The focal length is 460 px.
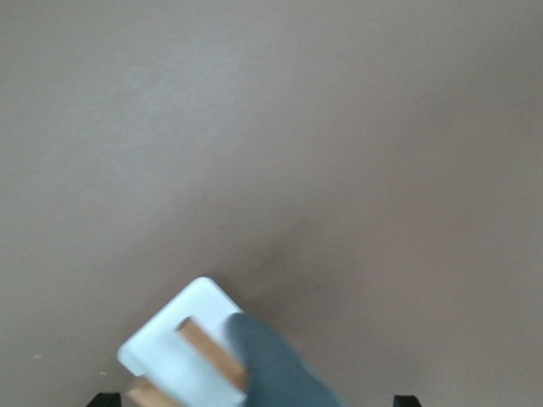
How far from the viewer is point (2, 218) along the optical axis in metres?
0.38

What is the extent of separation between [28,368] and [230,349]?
173mm

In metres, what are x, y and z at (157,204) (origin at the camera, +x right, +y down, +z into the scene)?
(-0.100, 0.001, 0.408)

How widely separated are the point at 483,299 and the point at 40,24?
49.9 cm

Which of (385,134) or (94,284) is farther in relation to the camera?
(385,134)

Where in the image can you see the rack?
[173,340]

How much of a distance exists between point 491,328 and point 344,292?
184 mm

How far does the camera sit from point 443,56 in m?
0.47

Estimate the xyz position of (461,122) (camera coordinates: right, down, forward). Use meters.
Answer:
(0.198, -0.084, 0.474)

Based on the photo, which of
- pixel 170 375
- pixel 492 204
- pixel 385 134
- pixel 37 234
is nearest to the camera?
pixel 37 234

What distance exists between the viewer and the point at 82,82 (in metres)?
0.39

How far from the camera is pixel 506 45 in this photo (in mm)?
481

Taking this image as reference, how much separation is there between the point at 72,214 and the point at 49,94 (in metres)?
0.10

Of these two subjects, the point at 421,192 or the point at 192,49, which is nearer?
the point at 192,49

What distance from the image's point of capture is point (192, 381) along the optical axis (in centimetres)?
41.9

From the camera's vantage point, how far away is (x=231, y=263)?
42.5 centimetres

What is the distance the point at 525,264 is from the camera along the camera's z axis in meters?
0.50

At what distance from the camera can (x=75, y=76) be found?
390mm
